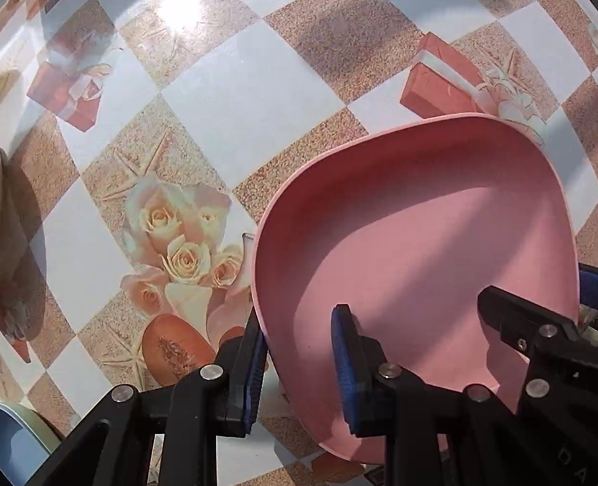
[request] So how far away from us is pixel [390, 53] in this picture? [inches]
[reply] about 4.3 in
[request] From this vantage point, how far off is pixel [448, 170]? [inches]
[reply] about 4.4 in
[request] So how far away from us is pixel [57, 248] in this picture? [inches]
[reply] about 4.8 in
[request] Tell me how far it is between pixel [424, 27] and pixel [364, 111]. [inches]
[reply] about 2.4 in
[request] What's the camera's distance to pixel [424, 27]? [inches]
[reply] about 4.2 in
